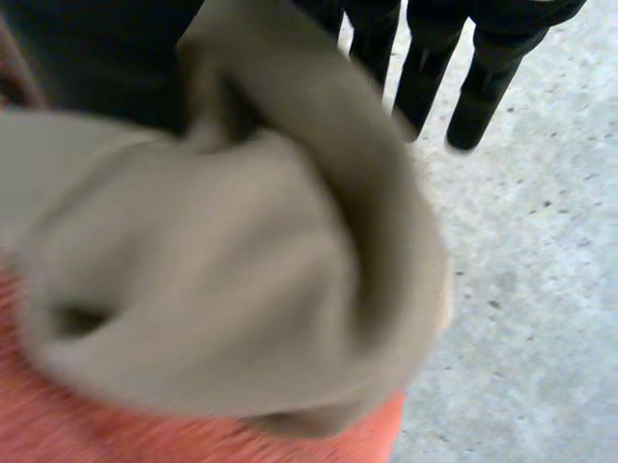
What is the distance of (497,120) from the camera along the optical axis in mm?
503

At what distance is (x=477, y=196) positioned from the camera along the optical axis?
48.8cm

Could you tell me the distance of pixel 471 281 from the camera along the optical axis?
0.47 metres

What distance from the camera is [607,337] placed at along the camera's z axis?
1.421 ft

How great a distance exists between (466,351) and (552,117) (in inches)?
12.70

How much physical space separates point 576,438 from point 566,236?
0.748 feet

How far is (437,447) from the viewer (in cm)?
43.9

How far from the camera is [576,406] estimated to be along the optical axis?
425 millimetres

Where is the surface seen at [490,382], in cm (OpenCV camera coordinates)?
(21.7, 18.1, 44.4)

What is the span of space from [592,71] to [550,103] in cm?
6.8

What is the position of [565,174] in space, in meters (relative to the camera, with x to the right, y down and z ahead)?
(0.328, -0.069, 0.476)

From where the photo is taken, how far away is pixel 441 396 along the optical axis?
17.68 inches

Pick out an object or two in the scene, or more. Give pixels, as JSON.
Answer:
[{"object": "beige cloth", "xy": [222, 289]}, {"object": "orange cloth", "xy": [97, 434]}]

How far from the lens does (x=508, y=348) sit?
1.468 feet

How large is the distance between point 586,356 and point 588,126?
28.5 centimetres
